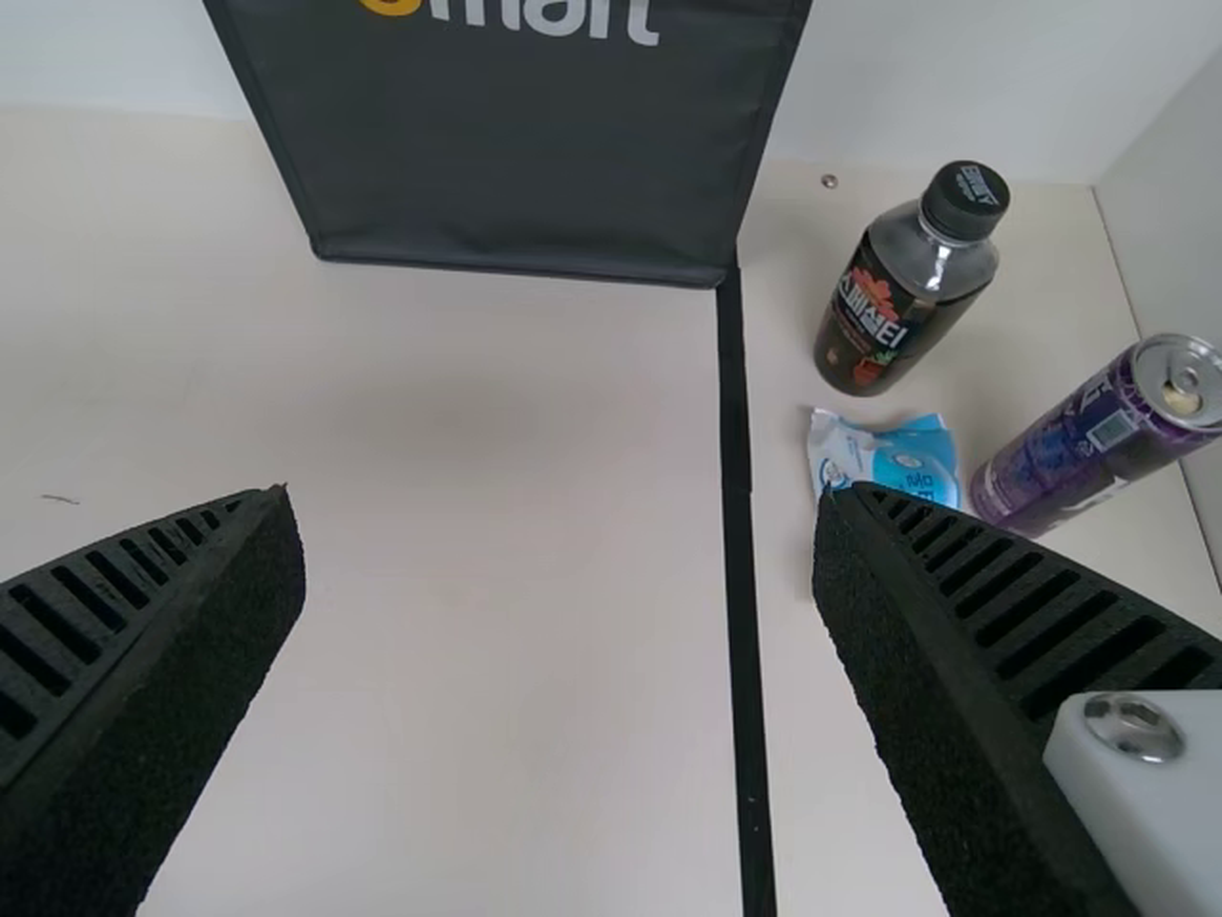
To grasp the bottle at pixel x=923, y=262, what opening width is needed?
(A) 1.7 cm
(B) 0.8 cm
(C) 3.5 cm
(D) 7.2 cm
Answer: D
Please give distance of the wet wipes pack at pixel x=909, y=457 from the bottle at pixel x=923, y=262.
(A) 11.2 cm
(B) 7.6 cm
Answer: A
Work out how long the bottle at pixel x=923, y=262 is.
(A) 65.9 cm
(B) 32.7 cm
(C) 16.3 cm
Answer: C
Which is closer: the purple can, the wet wipes pack?
(A) the wet wipes pack
(B) the purple can
Answer: B
